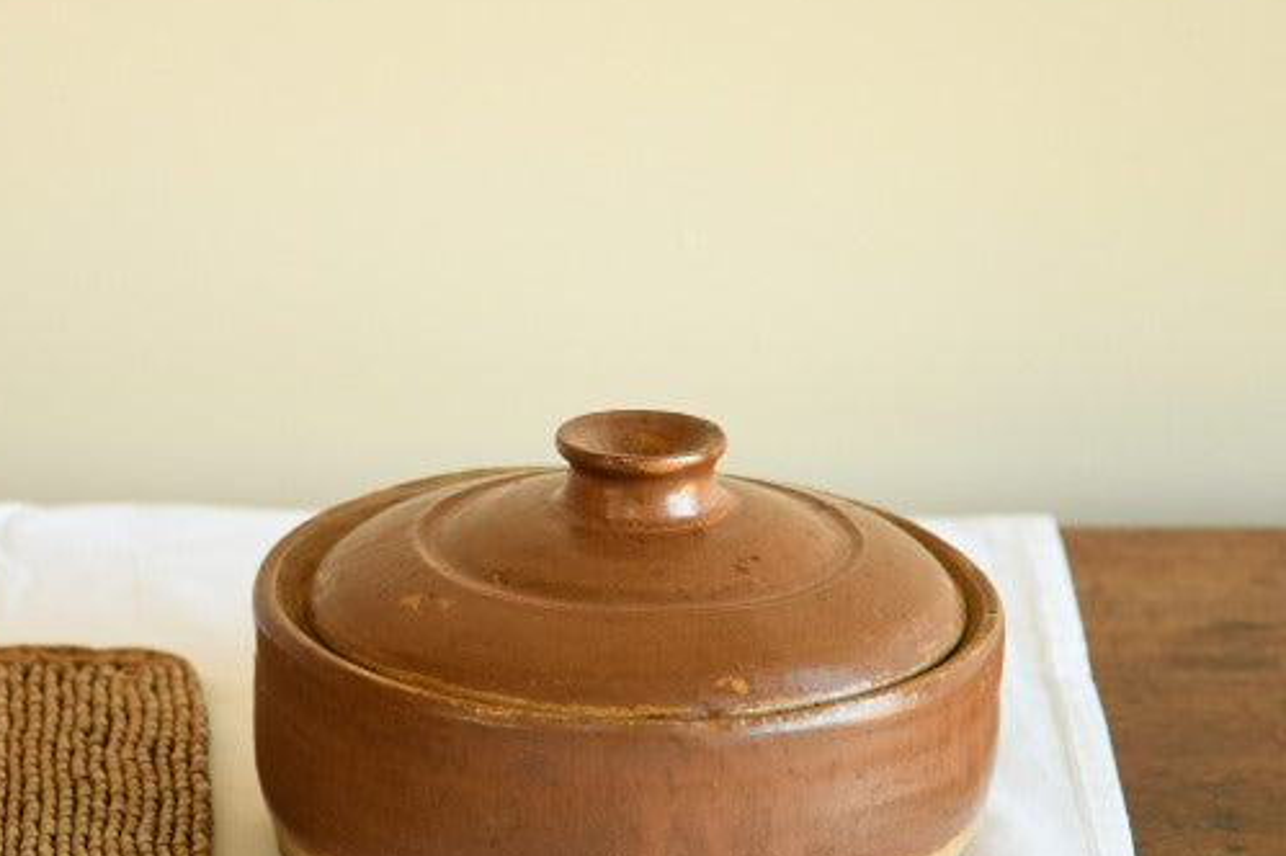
If I'm looking through this camera, how far away is the brown pot lid at [632, 581]?
roughly 47 inches
Compute the real length of the brown pot lid at [632, 581].
roughly 8 inches
